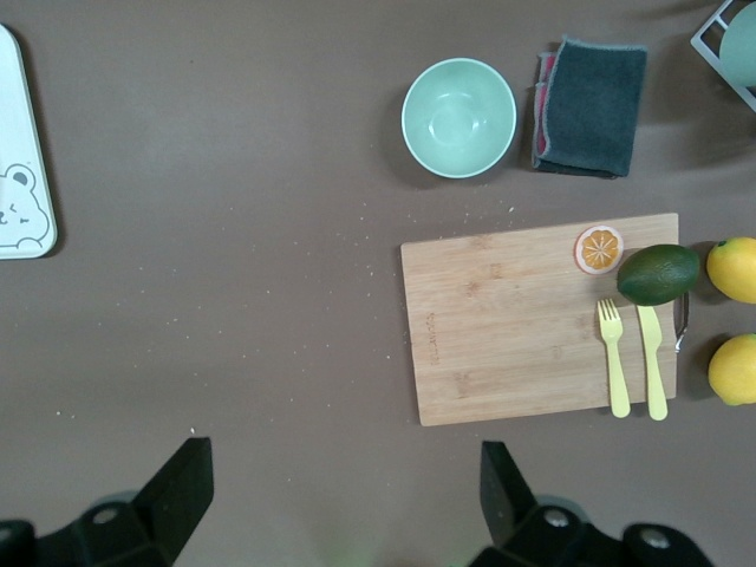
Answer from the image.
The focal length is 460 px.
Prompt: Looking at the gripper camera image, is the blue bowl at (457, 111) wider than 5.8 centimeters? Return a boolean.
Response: True

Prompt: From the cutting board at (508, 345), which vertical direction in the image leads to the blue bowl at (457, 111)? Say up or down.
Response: Up

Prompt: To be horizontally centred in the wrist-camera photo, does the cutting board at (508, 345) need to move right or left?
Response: Left

